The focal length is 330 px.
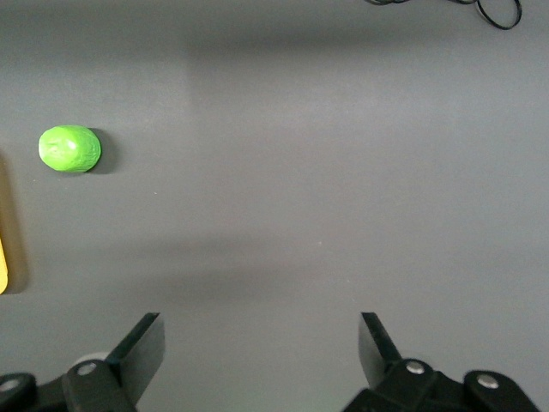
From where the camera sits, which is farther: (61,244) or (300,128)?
(61,244)

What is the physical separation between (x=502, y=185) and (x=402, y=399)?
590 millimetres

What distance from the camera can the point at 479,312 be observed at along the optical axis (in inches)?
23.68

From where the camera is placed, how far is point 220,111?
53.7cm

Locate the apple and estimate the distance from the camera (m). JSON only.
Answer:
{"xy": [69, 148], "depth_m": 0.486}

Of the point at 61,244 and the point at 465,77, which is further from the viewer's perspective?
the point at 61,244

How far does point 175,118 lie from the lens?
539mm

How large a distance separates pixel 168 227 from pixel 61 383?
19.07 inches

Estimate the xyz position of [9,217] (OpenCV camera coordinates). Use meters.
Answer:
(-0.465, 0.018, 0.571)

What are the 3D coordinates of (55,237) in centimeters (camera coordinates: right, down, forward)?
(-38.9, 5.3, 57.8)

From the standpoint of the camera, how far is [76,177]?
558 mm

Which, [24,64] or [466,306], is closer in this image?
[24,64]

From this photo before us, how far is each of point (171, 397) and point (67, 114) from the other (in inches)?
21.57

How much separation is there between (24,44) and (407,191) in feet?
2.174

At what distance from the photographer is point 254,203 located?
565 millimetres

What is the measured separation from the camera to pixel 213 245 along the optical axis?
0.579 m

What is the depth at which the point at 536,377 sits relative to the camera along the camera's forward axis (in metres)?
0.625

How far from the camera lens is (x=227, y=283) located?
59.2 cm
